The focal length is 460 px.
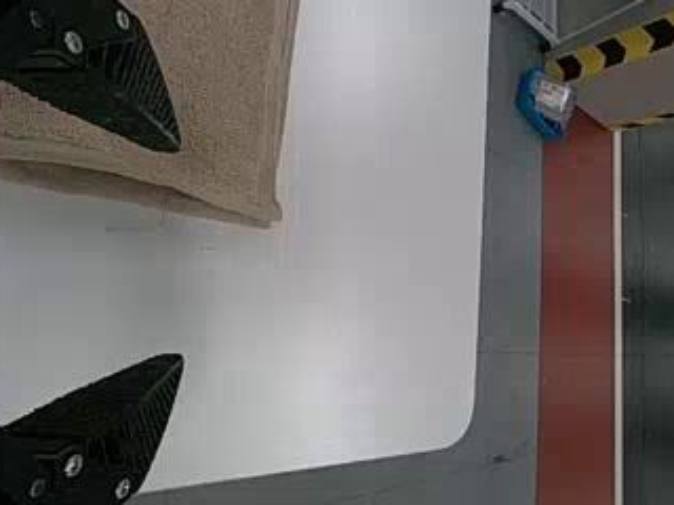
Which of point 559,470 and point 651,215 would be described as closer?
point 559,470

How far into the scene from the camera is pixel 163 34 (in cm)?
27.1

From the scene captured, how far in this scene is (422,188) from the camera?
0.40 m

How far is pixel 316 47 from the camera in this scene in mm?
342

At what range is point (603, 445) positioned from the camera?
2354 millimetres

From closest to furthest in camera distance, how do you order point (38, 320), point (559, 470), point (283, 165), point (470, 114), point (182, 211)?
point (38, 320), point (182, 211), point (283, 165), point (470, 114), point (559, 470)

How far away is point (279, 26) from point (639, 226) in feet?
10.65

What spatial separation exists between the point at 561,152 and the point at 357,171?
224.2cm

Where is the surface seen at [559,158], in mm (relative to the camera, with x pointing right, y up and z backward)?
(1115, 470, -2234)

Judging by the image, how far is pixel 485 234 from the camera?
5.893 ft

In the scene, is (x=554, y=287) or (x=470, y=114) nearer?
(x=470, y=114)

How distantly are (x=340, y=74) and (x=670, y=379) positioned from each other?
146.62 inches

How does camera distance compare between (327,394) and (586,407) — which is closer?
(327,394)

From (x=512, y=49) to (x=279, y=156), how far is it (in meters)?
2.09

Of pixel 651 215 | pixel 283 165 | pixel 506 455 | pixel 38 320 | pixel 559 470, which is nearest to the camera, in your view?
pixel 38 320

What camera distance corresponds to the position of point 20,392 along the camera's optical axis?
0.720 feet

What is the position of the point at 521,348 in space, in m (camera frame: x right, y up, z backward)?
(0.784, -0.407, -1.907)

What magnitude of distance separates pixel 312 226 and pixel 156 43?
148 millimetres

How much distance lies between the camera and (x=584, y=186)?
2.39 m

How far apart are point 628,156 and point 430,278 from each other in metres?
3.07

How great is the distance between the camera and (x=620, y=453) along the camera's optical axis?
8.123ft

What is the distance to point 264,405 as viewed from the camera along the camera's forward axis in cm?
29.4

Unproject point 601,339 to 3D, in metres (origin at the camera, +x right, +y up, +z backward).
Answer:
(1.436, -0.475, -2.408)
